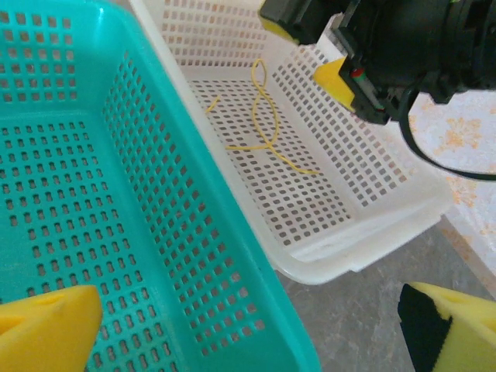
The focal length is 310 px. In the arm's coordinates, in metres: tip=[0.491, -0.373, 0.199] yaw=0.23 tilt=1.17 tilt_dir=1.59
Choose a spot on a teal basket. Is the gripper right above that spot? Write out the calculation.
Teal basket: pixel (77, 193)
Spot straight below the gripper: (144, 370)
Offset right in the picture: about -0.085 m
Offset up in the picture: about 0.129 m
Picture right, in the arm's axes = (cos(yaw), sin(yaw)) = (cos(0.23), sin(0.23)) = (0.974, 0.228)
Picture up, in the arm's axes = (-sin(yaw), cos(yaw)) = (-0.228, 0.974)
Move = offset right * picture right + offset up * picture up = -0.085 * (0.974, 0.228) + 0.129 * (-0.228, 0.974) = (-0.112, 0.106) m
Target = tip + move = (0.491, -0.373) + (-0.112, 0.106) = (0.379, -0.267) m
Distance to move = sqrt((-0.112)^2 + 0.106^2) = 0.154 m
Lined up (within 0.02 m)? 0.154 >= 0.02, so no
